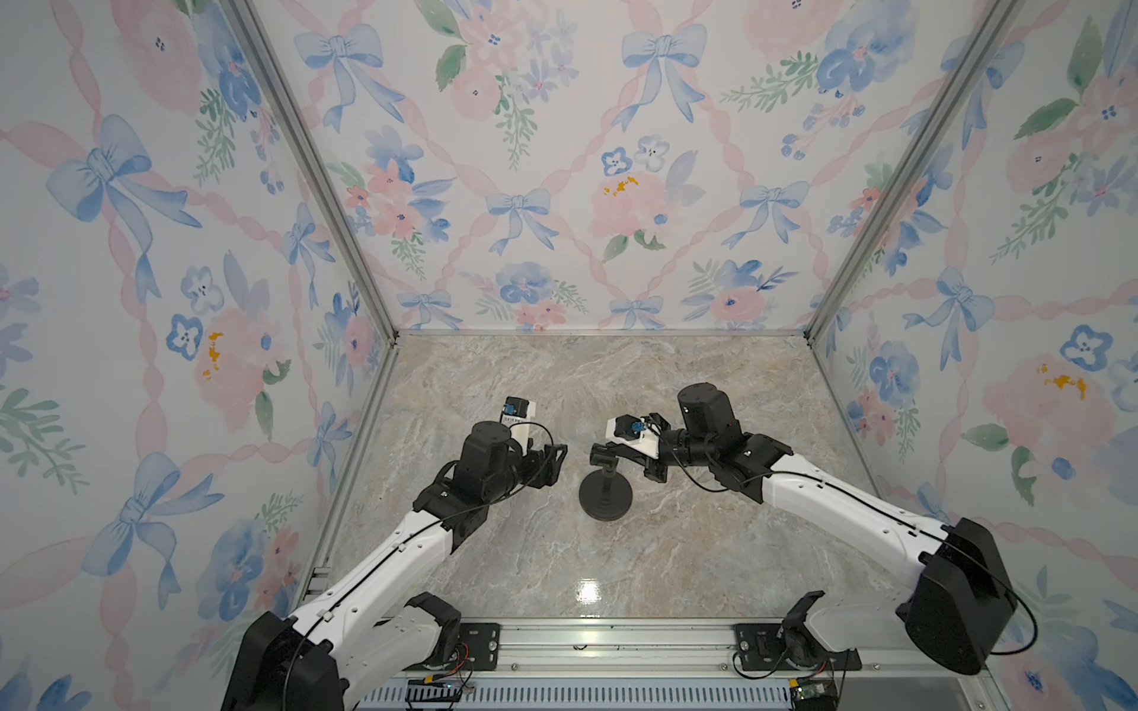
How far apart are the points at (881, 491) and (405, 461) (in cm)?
106.8
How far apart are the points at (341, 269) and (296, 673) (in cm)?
88.4
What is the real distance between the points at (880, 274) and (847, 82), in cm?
41.4
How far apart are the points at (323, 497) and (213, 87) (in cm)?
75.3
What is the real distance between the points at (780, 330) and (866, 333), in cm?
23.8
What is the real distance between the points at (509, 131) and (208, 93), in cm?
46.7
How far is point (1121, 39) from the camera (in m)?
0.56
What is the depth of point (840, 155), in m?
0.89
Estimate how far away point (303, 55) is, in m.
0.76
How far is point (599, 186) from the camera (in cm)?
95.1
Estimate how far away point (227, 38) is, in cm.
69.8
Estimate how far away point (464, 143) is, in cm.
88.1
